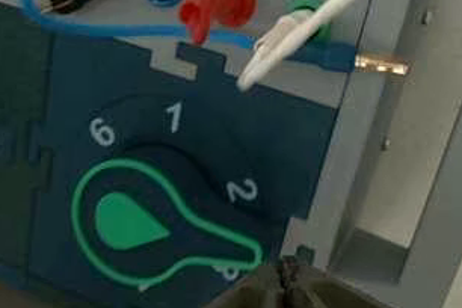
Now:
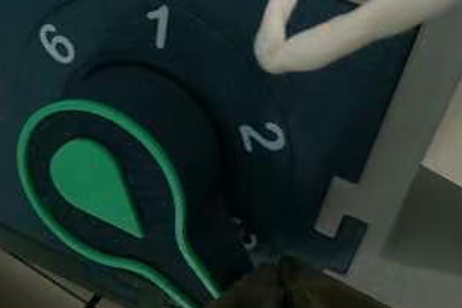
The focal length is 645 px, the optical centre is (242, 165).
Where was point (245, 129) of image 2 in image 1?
[230, 185]
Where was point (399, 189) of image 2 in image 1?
[333, 222]
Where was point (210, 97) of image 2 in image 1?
[207, 164]
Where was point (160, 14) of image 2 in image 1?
[175, 108]
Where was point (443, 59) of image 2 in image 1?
[354, 130]
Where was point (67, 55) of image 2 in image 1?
[108, 139]
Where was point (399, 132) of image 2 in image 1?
[331, 180]
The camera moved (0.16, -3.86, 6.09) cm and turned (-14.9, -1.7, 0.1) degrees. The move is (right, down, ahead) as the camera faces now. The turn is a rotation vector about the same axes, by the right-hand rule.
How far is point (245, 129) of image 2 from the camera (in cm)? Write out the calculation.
Same point in image 1: (230, 185)
Lens distortion: small
With the camera's turn undone = (230, 185) rotated by (14.9, 1.7, -0.1) degrees = (249, 15)
Disparity in y = 15 - 129 = -114 px
Pixels from centre = 15 - 165 = -150 px
Depth = (focal length * move down - pixels from centre * move ahead) / disparity = (645 * (-3.86) - (-150) * 6.09) / (-114) = (-2489.7 - (-913.5)) / (-114) = -1576.2 / (-114) = 13.8 cm
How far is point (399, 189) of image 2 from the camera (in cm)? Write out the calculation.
Same point in image 1: (333, 222)
Lens distortion: small
With the camera's turn undone = (333, 222) rotated by (14.9, 1.7, -0.1) degrees = (354, 53)
Disparity in y = 53 - 189 = -136 px
Pixels from centre = 53 - 165 = -112 px
Depth = (focal length * move down - pixels from centre * move ahead) / disparity = (645 * (-3.86) - (-112) * 6.09) / (-136) = (-2489.7 - (-682.08)) / (-136) = -1807.62 / (-136) = 13.3 cm
